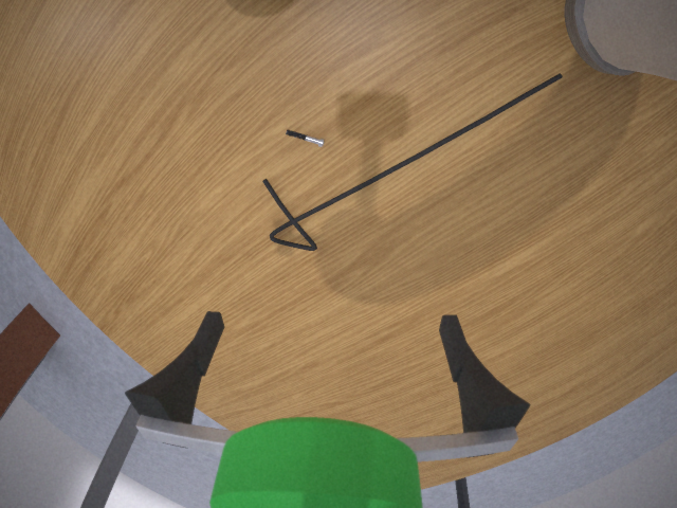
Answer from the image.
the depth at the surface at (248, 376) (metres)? 0.429 metres
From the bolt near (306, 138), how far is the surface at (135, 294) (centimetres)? 29.1 centimetres
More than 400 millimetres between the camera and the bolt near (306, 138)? no
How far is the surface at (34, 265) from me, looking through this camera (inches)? 50.7 inches
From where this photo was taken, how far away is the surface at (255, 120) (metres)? 0.258 metres
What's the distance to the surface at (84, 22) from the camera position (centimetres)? 20.6 centimetres
